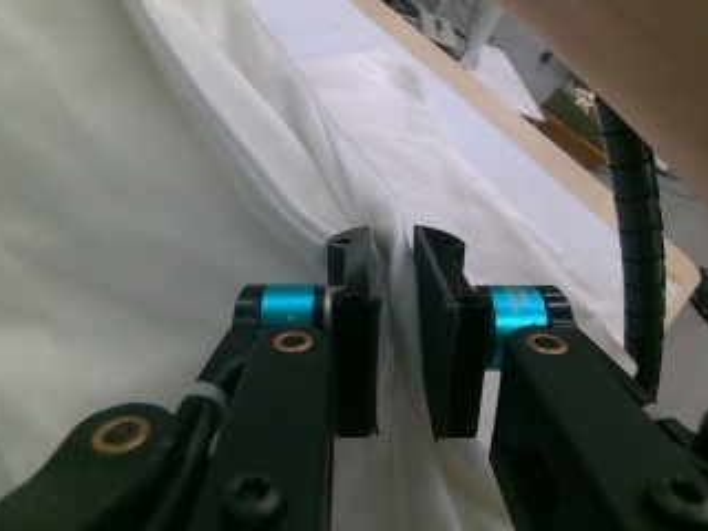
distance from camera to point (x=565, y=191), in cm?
about 40.2 cm
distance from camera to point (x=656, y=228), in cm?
about 12.5 cm
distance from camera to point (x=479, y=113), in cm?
about 43.8 cm
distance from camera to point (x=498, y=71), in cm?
about 199.9 cm
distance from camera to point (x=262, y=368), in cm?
about 6.7 cm
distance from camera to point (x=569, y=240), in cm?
about 34.9 cm
